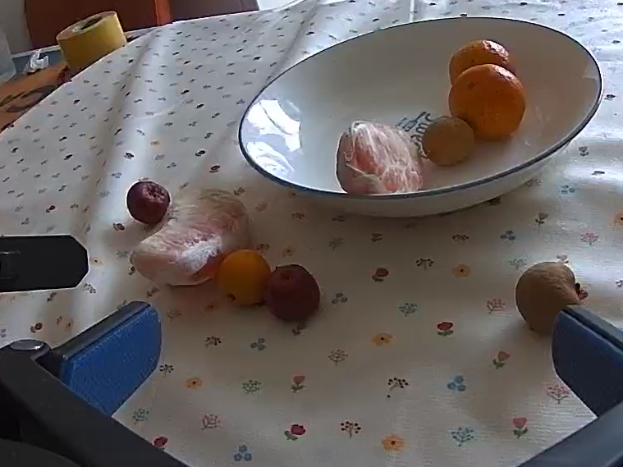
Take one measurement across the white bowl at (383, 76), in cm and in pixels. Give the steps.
True size ≈ 19.7 cm
Edges: (249, 162), (599, 74)
Size in the image = sqrt((599 - 249)^2 + (162 - 74)^2) = 361 px
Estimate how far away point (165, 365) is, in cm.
25.6
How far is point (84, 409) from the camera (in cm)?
6.9
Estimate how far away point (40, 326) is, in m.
0.298
